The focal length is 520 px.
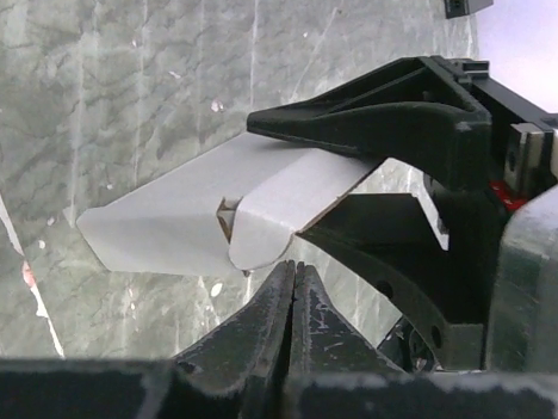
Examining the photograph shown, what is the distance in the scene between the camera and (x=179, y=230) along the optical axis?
18.6 centimetres

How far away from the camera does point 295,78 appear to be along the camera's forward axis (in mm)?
324

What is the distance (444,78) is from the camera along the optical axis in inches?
7.06

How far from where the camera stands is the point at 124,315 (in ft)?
0.75

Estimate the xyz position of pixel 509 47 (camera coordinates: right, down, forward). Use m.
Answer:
(0.305, -0.215, 0.658)

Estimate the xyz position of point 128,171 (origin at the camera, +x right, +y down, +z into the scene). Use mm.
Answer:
(-65, -17, 229)

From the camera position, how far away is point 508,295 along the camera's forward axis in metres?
0.10

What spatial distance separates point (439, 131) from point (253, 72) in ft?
0.55

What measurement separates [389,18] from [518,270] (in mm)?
376

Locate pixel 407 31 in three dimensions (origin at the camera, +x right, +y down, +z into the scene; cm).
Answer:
(11.6, -16.0, 45.6)

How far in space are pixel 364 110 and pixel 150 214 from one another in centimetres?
8.6

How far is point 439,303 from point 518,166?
0.05 meters

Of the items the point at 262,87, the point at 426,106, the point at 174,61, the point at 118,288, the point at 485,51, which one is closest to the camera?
the point at 426,106

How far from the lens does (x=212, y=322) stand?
27.2 cm

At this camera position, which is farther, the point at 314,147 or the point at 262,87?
the point at 262,87

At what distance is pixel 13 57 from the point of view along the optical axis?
0.19m

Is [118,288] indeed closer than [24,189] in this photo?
No

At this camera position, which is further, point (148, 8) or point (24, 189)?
point (148, 8)

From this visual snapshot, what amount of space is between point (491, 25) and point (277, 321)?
68.3 cm

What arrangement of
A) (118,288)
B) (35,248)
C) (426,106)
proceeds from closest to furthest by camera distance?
1. (426,106)
2. (35,248)
3. (118,288)

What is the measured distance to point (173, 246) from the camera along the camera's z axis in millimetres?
191

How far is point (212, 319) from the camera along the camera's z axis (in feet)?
0.89

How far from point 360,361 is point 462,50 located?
1.883ft
